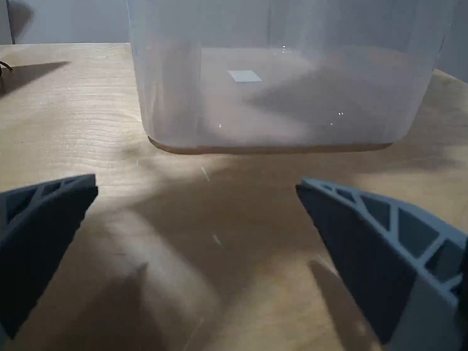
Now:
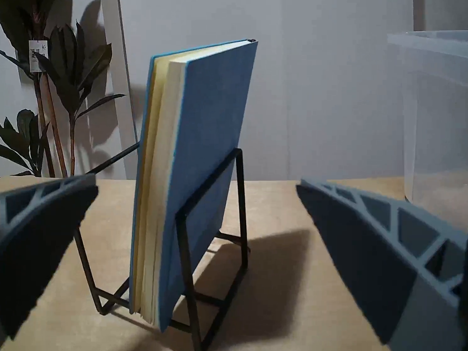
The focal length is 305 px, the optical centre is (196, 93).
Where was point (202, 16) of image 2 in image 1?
out of view
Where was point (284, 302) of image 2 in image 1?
[8, 89]
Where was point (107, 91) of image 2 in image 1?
out of view
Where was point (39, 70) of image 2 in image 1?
out of view
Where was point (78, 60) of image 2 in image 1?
out of view
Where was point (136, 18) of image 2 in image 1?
out of view
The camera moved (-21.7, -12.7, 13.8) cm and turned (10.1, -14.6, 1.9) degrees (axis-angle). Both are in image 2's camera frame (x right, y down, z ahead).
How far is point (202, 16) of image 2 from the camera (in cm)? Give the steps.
Same point in image 1: out of view, so can't triangulate
Estimated depth ≈ 144.5 cm
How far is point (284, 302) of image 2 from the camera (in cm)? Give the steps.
Same point in image 1: (8, 89)
Lens distortion: too large to triangulate
Estimated depth ≈ 26.6 cm
